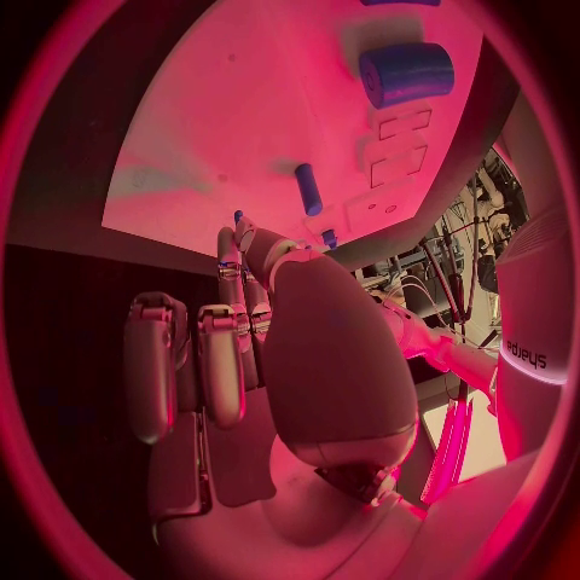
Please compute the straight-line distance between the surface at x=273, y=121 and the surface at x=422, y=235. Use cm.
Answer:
Around 61.5 centimeters.
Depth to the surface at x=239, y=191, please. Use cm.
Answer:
Around 15.8 centimeters.
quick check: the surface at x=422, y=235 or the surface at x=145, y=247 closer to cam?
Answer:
The surface at x=145, y=247.
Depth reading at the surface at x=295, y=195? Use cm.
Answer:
Around 18.5 centimeters.
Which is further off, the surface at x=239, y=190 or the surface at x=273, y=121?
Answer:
The surface at x=239, y=190.
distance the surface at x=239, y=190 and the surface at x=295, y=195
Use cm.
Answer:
Around 6.7 centimeters.
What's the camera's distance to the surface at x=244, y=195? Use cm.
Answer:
Around 16.5 centimeters.
